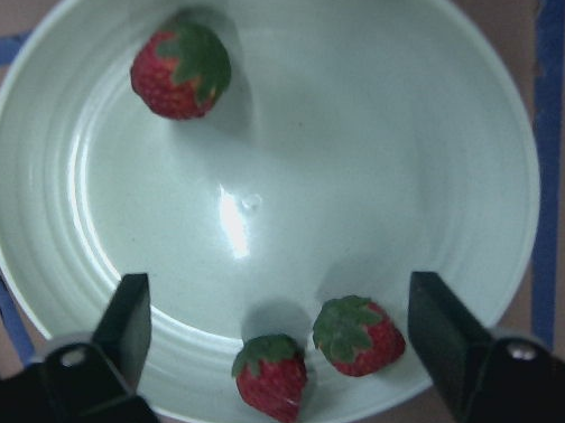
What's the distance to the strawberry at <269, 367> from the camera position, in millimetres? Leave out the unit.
215
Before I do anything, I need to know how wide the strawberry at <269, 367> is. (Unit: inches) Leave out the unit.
1.2
